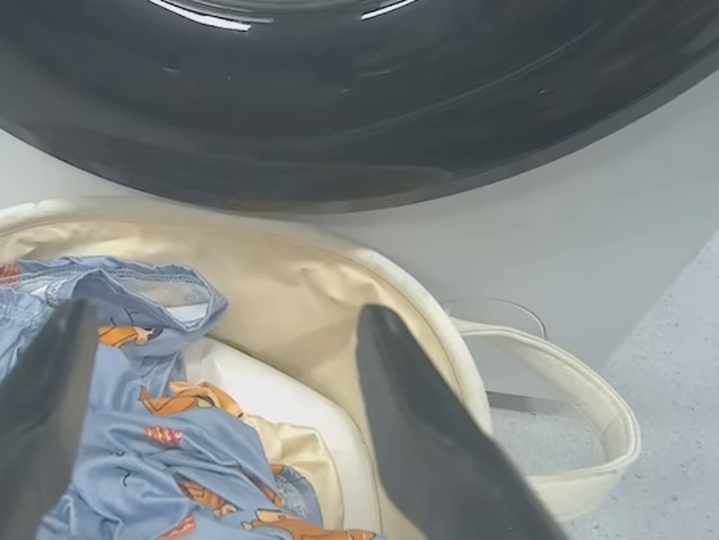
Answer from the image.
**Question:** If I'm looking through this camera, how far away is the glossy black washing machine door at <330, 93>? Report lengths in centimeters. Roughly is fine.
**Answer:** 31 cm

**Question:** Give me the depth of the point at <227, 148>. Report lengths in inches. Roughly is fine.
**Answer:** 13 in

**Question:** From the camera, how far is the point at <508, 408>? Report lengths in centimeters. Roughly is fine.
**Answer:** 58 cm

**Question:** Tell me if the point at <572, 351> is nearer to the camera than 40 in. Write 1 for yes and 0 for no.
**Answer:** 1

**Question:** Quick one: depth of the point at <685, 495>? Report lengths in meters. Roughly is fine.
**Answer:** 0.57 m

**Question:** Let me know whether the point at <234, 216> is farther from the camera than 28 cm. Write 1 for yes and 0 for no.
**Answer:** 1

